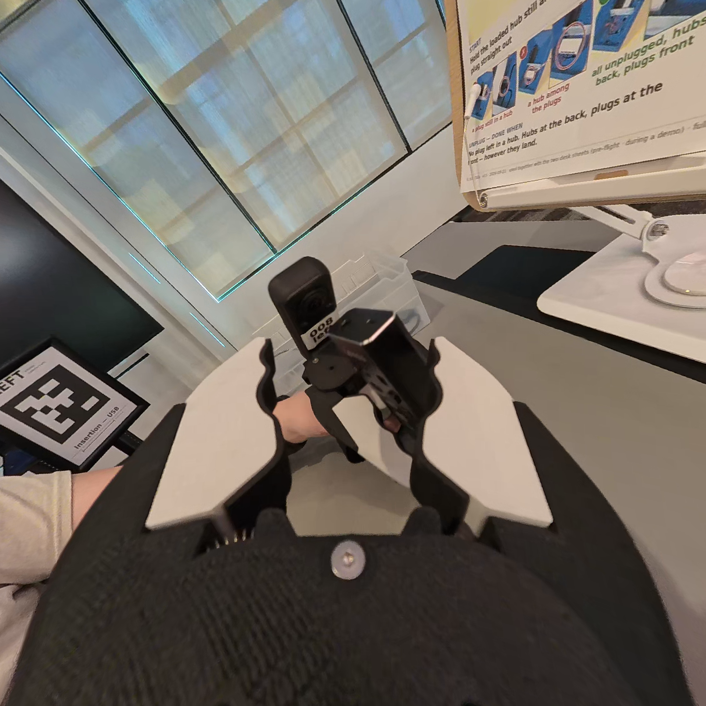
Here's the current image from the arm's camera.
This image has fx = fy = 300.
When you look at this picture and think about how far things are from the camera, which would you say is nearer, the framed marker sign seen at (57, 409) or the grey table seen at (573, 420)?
the grey table
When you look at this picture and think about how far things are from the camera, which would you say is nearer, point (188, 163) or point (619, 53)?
point (619, 53)
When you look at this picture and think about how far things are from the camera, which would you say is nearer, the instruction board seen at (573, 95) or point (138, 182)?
the instruction board seen at (573, 95)
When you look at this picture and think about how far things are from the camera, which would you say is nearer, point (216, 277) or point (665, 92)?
point (665, 92)
